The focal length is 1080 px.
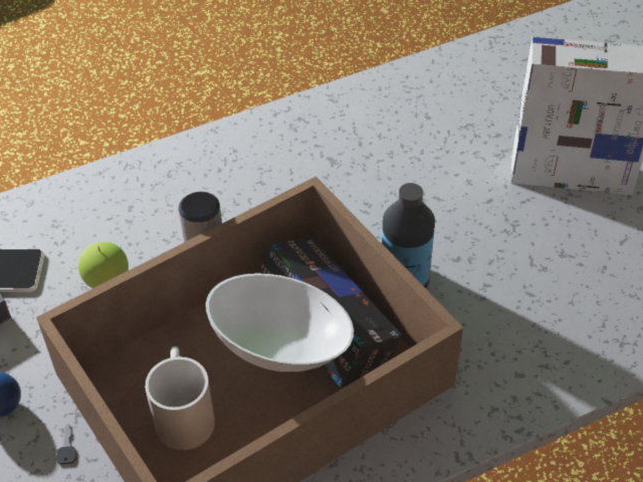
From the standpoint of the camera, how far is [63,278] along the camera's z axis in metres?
1.46

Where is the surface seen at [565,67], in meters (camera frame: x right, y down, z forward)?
(0.313, -0.223, 1.396)

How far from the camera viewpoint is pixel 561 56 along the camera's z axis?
140.8 centimetres

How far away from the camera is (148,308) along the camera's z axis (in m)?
1.36

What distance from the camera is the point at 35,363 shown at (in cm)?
137.0

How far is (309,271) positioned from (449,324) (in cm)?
19.9

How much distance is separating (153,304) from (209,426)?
0.18 m

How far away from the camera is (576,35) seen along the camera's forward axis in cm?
178.5

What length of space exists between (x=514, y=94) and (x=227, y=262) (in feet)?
1.88

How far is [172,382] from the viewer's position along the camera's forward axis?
1.29 meters

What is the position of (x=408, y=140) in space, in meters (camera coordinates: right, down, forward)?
(0.131, -0.152, 1.628)

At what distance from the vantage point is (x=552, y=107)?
4.754 ft

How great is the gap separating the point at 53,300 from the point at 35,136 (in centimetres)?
131.3

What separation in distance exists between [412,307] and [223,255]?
254 mm

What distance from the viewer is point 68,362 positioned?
122.5 cm

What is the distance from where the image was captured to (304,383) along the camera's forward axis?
1342 millimetres

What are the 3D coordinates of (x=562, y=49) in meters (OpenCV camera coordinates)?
(0.314, -0.250, 1.417)

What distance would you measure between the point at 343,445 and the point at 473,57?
75.7 cm
